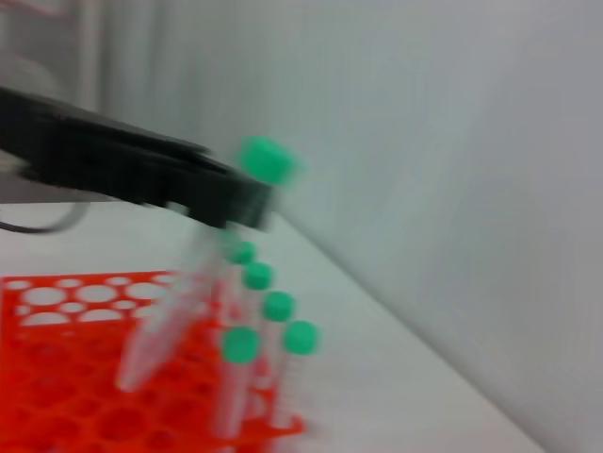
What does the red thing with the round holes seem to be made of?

It seems to be made of plastic.

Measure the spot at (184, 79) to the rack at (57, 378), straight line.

Going straight from the spot at (184, 79) to the rack at (57, 378) covers 70.8cm.

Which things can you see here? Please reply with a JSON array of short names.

["black gripper", "clear tubes", "green caps", "red rack", "white surface", "pale wall"]

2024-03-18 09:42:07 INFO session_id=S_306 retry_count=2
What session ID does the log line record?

The session ID is S_306.

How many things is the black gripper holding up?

The gripper is holding up one thing.

